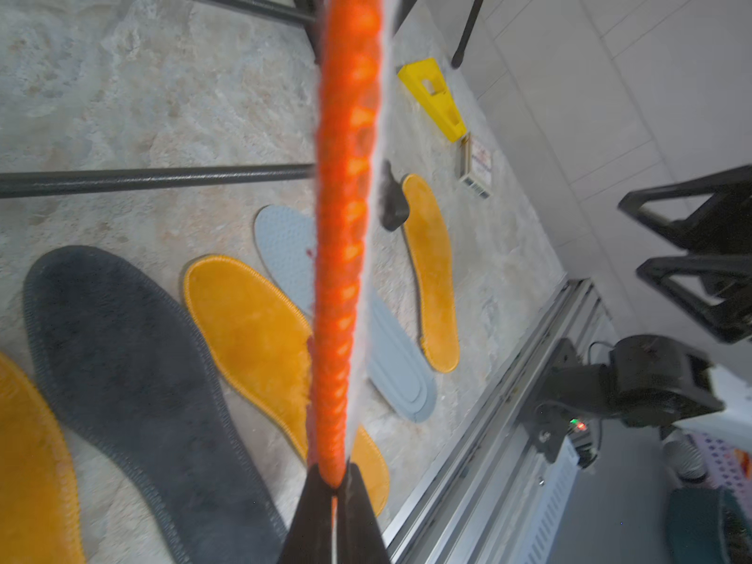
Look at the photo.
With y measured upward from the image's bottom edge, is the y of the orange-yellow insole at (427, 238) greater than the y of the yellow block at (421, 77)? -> no
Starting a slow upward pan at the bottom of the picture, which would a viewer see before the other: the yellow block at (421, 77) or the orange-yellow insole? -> the orange-yellow insole
